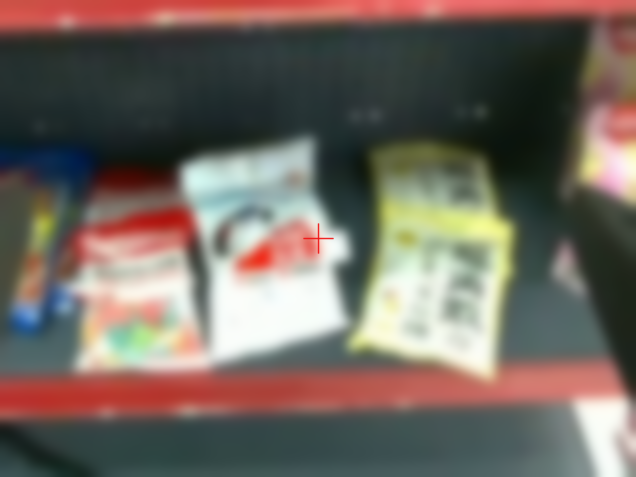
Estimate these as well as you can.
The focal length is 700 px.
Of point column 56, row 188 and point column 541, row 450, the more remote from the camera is point column 541, row 450.
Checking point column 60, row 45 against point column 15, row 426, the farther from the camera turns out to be point column 15, row 426.
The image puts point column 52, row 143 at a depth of 790 mm.
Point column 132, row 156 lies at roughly 816 mm from the camera.
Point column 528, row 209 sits 806 mm from the camera.
